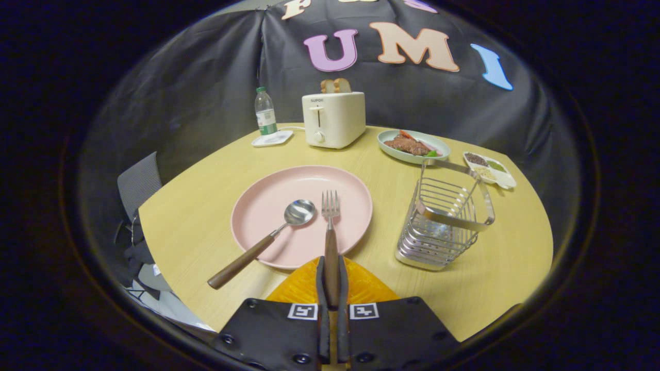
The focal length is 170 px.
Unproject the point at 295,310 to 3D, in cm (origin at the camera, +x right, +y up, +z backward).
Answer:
(-1.8, -6.6, -6.0)

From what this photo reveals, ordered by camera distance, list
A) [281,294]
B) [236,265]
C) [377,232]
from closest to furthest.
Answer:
[281,294]
[236,265]
[377,232]

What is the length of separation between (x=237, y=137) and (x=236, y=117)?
14.7 centimetres

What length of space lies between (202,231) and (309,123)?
39.3 centimetres

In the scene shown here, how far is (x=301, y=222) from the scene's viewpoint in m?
0.23

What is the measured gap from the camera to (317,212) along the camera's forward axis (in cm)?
25.6

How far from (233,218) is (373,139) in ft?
1.59

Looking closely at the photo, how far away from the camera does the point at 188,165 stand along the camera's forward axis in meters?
0.73

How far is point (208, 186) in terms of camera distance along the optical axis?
34.7 cm

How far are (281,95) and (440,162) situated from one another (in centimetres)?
94.2

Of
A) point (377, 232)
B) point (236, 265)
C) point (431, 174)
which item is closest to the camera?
point (236, 265)

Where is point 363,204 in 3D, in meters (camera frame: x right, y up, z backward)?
(0.046, -0.020, -0.242)

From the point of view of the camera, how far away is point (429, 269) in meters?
0.16

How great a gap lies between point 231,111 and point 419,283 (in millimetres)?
1144

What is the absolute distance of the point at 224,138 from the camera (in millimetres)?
827

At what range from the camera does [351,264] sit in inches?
4.96

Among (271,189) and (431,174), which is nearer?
(271,189)

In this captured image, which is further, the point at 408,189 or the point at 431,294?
the point at 408,189

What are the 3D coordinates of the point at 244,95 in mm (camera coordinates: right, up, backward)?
(-528, 666, -744)

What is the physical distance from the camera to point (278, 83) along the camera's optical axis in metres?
0.72

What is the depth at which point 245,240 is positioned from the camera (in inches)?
7.88

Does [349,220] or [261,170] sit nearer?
[349,220]

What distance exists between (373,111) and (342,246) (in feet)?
2.32
